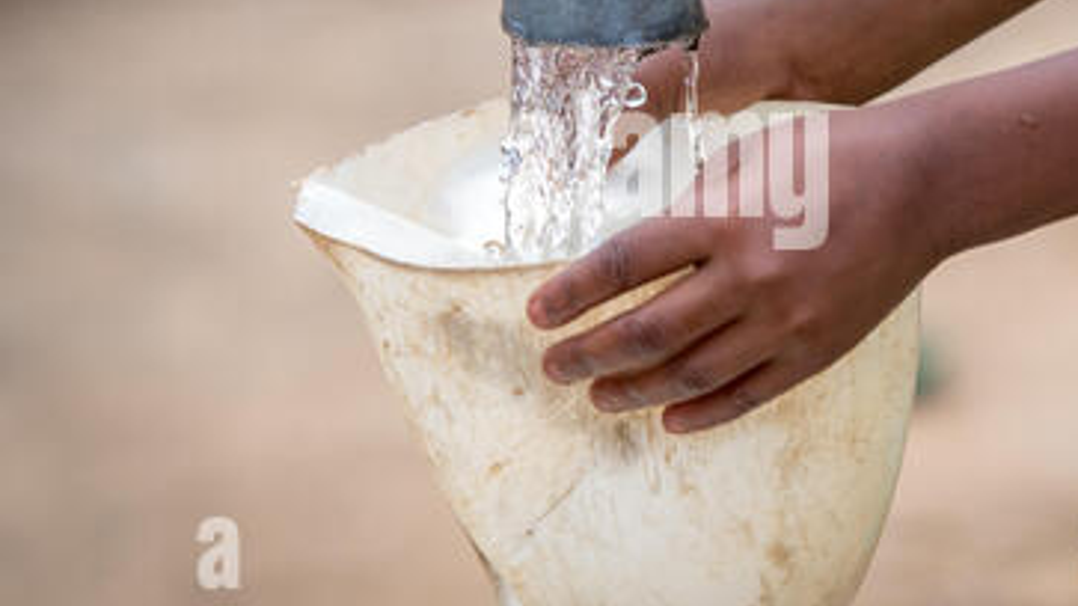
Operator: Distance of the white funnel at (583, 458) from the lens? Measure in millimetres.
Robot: 1028 millimeters.
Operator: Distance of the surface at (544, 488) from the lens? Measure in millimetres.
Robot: 1031 millimeters.
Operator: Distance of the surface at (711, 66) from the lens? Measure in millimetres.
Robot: 1202 millimeters.
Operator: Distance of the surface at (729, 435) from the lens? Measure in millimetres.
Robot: 1028 millimeters.
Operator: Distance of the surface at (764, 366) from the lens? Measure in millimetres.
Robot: 1007 millimeters.
